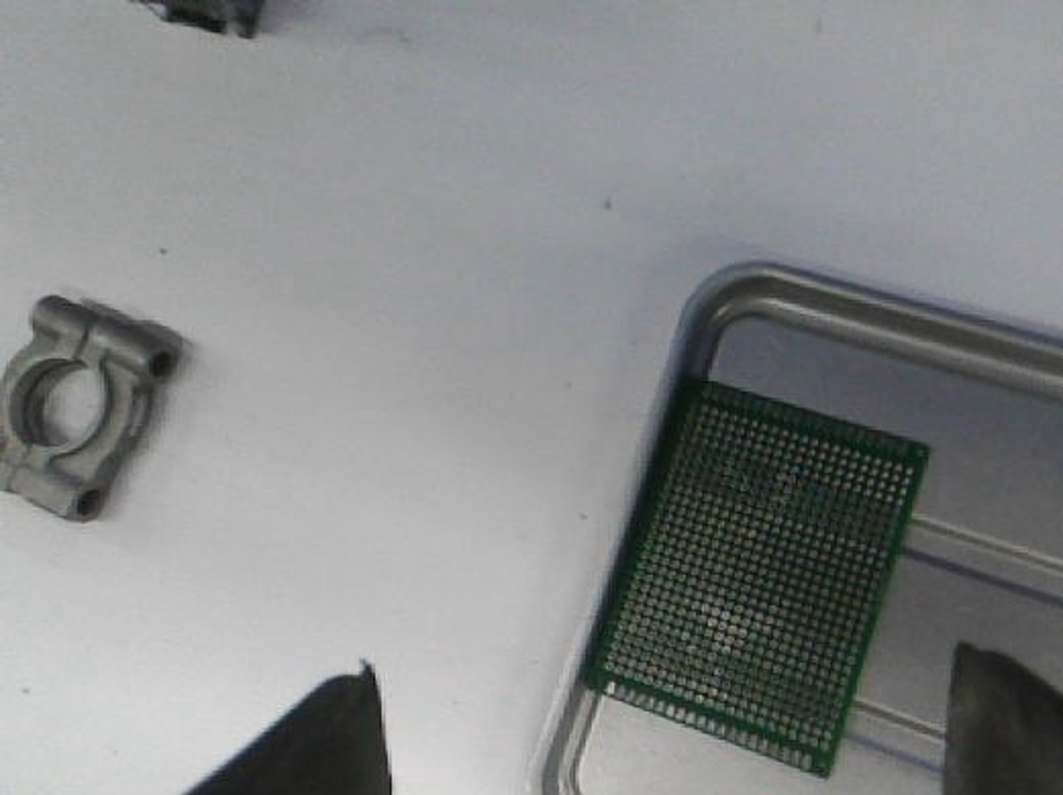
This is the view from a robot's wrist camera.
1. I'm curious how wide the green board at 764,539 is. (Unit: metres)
0.062 m.
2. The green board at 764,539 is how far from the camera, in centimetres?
24.2 cm.
